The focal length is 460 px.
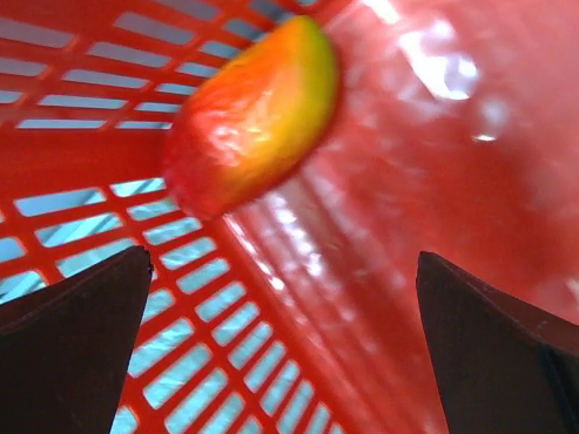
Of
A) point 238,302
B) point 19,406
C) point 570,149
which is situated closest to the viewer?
point 19,406

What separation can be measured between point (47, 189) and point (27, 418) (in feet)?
0.431

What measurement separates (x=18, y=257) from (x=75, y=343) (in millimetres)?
89

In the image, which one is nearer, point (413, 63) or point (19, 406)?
point (19, 406)

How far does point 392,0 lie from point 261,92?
83mm

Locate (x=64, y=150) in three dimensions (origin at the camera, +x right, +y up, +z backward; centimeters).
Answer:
(-9.8, 2.9, -20.1)

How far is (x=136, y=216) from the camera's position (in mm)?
229

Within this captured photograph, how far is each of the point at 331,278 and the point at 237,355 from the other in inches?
2.61

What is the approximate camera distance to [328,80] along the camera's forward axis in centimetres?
20.4

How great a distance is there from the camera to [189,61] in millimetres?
202

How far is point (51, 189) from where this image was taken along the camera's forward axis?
19.6 cm

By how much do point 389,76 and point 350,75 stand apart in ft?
0.065

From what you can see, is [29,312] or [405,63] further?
[405,63]

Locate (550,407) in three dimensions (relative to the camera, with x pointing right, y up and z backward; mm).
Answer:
(40, -29, -69)

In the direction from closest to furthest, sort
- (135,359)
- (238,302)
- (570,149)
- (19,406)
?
(19,406) < (135,359) < (570,149) < (238,302)

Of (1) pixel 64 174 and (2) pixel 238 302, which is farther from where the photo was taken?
(2) pixel 238 302

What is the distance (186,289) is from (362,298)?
9.6 cm

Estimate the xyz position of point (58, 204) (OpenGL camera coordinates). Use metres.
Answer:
(-0.099, 0.005, -0.198)

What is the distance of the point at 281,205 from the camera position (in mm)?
260

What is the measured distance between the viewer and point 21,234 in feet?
0.583

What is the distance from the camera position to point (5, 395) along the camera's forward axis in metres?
0.079

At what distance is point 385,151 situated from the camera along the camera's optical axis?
9.25 inches

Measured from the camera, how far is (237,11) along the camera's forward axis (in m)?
0.188
